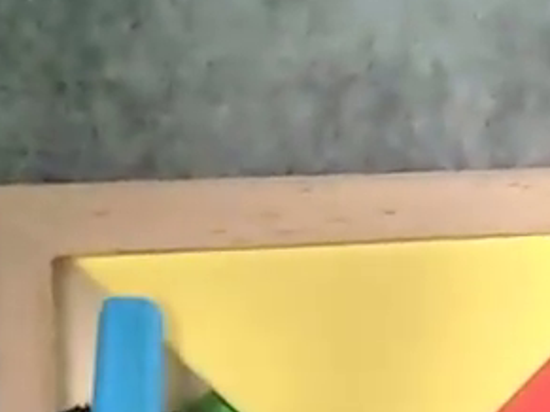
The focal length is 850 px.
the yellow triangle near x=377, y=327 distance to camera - 136mm.
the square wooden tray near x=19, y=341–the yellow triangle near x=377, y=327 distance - 56mm.
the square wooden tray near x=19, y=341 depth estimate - 118mm.
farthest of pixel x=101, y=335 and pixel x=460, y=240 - Pixel x=460, y=240.
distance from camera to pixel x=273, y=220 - 127mm.
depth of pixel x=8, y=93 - 119mm.
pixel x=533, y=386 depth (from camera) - 148mm.
